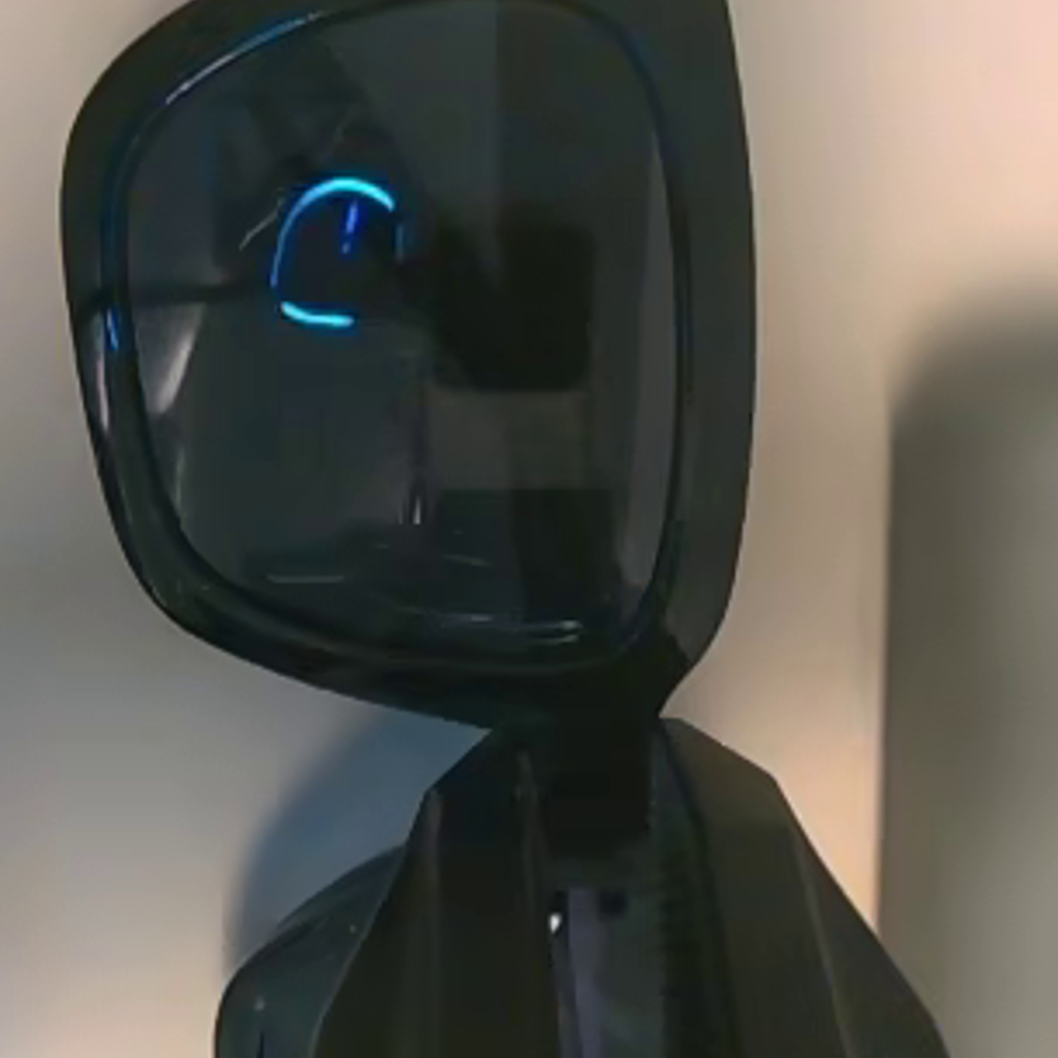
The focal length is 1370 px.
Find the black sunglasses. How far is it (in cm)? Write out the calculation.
Pixel: (414, 341)
Edges: (74, 333), (751, 264)
Apparent size = sqrt((751 - 74)**2 + (333 - 264)**2) = 681 px
Physical size ~ 5.8 cm
Distance from the camera = focal length * physical size / apparent size = 1370 * 5.8 / 681 = 11.7 cm
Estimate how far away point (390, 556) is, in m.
0.121
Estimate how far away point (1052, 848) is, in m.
0.179
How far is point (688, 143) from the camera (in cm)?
11.3
